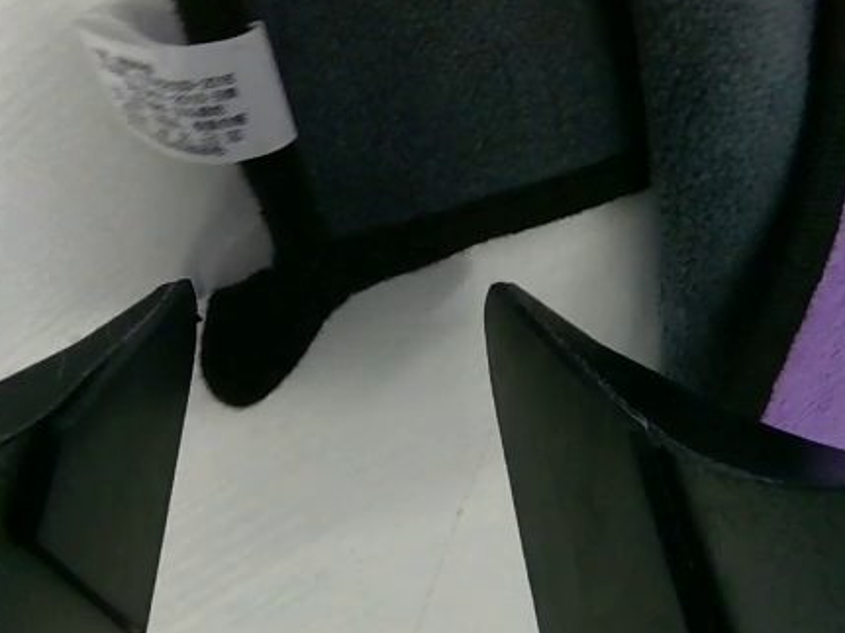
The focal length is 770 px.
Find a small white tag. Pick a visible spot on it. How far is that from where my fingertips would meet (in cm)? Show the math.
Where the fingertips would meet: pixel (339, 303), depth ≈ 14.9 cm
Small white tag: pixel (198, 100), depth ≈ 12.9 cm
Forward = object depth - fingertip depth = 12.9 - 14.9 = -2.0 cm
Right of the fingertips ≈ -2.3 cm
Down from the fingertips ≈ -3.6 cm
Straight-line distance = sqrt(forward^2 + right^2 + down^2) = sqrt((-2.0)^2 + (-2.3)^2 + (-3.6)^2) = 4.7 cm
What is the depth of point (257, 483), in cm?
17.0
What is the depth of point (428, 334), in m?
0.164
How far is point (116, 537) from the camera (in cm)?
10.3
